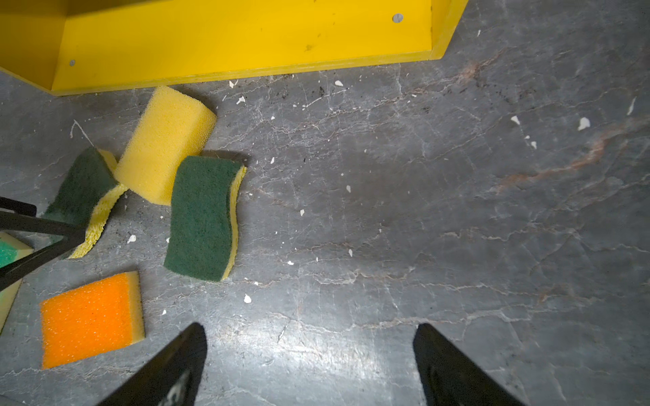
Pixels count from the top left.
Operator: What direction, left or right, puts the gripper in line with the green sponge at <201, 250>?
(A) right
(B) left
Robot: (B) left
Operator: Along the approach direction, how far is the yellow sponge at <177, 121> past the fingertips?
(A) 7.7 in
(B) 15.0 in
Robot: (A) 7.7 in
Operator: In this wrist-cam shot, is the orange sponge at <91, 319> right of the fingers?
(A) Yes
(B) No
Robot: (B) No
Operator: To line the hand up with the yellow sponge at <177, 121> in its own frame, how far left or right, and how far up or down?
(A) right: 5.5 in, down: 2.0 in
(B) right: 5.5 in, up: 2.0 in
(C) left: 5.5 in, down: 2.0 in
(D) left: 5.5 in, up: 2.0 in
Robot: (D) left: 5.5 in, up: 2.0 in
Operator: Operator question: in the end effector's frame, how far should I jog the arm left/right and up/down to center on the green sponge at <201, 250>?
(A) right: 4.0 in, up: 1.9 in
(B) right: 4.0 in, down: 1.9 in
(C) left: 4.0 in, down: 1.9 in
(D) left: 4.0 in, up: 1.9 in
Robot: (C) left: 4.0 in, down: 1.9 in
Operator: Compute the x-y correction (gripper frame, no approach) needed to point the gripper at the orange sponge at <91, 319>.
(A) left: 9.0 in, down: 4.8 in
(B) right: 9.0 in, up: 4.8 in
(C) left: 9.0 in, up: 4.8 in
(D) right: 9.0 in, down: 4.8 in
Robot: (A) left: 9.0 in, down: 4.8 in
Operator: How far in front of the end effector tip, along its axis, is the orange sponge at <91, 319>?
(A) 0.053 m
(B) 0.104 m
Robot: (B) 0.104 m
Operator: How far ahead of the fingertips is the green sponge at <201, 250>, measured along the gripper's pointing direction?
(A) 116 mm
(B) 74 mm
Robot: (A) 116 mm
